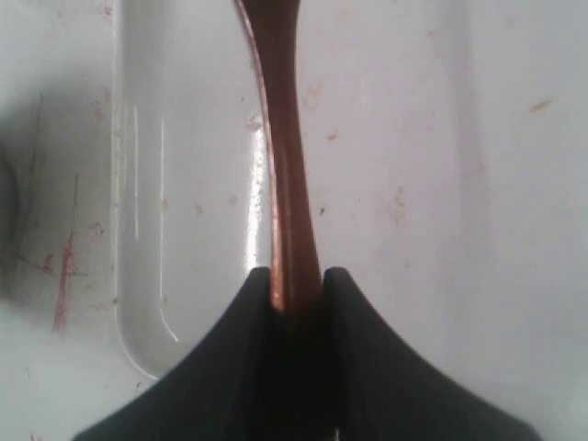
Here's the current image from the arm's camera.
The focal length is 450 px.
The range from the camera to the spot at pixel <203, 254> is 20.0cm.
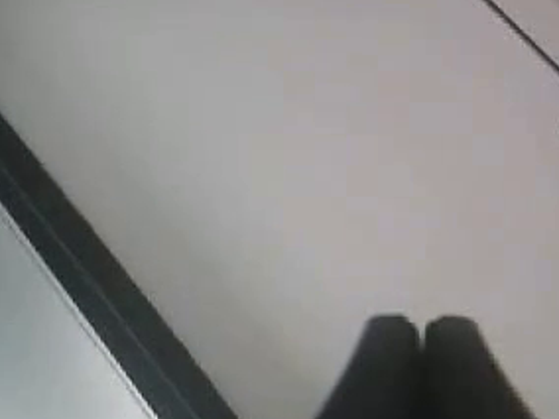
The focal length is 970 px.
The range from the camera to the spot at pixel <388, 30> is 104.9cm.
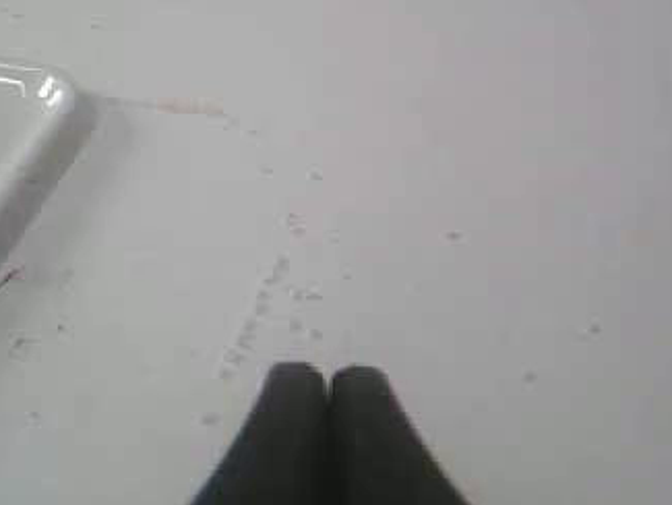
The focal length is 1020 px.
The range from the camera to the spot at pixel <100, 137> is 45.3cm.
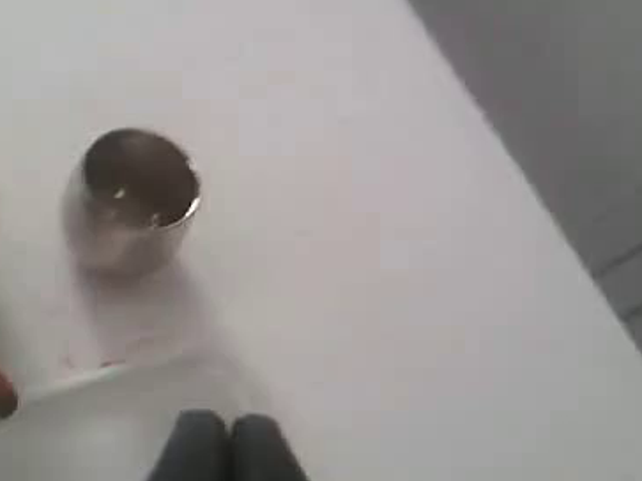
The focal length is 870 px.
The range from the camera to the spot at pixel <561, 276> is 67.5cm.
